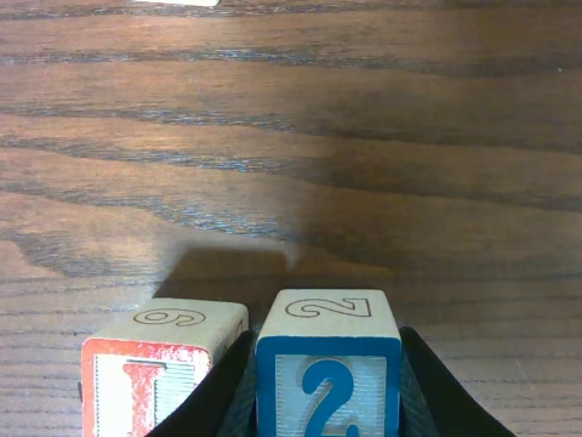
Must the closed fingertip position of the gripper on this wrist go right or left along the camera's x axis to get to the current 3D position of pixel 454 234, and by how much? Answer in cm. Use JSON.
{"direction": "right", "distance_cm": 3.7}

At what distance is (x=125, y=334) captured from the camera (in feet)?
0.299

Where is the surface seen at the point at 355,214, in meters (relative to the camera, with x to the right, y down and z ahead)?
(0.018, -0.001, 0.107)

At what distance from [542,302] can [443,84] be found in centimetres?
6.4

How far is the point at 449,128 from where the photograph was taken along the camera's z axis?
101 mm

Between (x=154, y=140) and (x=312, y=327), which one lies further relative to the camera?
(x=154, y=140)

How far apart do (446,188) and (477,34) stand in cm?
4.0

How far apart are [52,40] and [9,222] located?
5.5cm

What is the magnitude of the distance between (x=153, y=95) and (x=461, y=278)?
99 millimetres

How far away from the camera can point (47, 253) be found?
0.401 ft

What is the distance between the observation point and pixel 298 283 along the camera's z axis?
4.38 inches

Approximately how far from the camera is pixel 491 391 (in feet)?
0.345

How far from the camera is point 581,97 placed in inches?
3.74

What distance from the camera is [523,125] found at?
9.8 centimetres

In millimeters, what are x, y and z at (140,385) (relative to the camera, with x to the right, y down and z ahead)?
(-33, 36, 88)

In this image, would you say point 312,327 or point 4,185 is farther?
point 4,185

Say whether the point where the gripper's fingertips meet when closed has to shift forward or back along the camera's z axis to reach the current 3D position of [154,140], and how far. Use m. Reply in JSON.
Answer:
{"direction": "forward", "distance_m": 0.019}

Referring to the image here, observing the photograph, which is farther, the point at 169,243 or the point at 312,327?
the point at 169,243

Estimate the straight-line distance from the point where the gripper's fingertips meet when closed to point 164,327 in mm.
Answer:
38

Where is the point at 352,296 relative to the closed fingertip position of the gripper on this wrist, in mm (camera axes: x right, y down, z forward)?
(9, -14, 6)

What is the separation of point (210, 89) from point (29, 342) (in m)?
0.095

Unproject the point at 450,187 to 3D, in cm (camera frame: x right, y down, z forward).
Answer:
(4.3, -0.8, 10.2)

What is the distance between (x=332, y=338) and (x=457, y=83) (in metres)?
0.072

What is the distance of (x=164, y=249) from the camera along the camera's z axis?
0.382 ft

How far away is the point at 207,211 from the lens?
11.3cm
